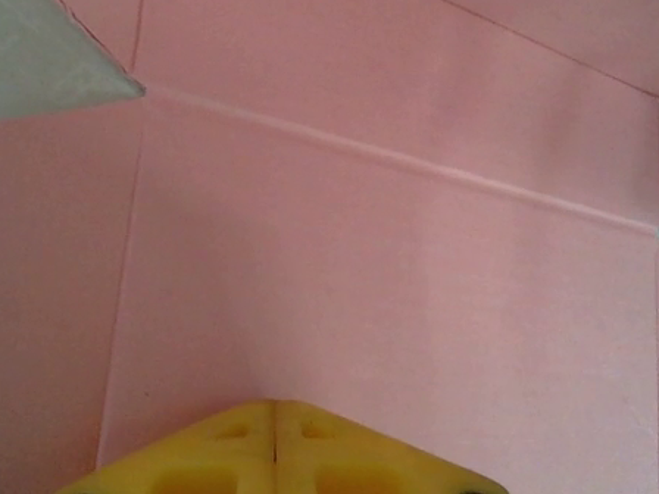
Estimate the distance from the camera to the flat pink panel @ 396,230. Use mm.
116 mm.
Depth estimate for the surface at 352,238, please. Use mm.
110 mm.
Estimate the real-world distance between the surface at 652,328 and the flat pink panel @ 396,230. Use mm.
87 mm.
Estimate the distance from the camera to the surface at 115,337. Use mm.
84 mm.
